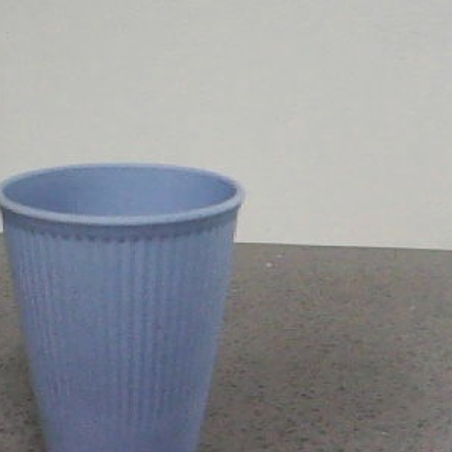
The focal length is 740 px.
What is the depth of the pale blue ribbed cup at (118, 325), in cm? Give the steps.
Actual size ≈ 6.7 cm
Opposite edges: (25, 344), (225, 305)
Size in the image = sqrt((225 - 25)^2 + (344 - 305)^2) = 204 px
Depth = focal length * actual size / size in the image = 740 * 6.7 / 204 = 24.3 cm
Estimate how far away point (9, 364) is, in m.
0.37
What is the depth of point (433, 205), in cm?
54.6
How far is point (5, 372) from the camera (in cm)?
36.0
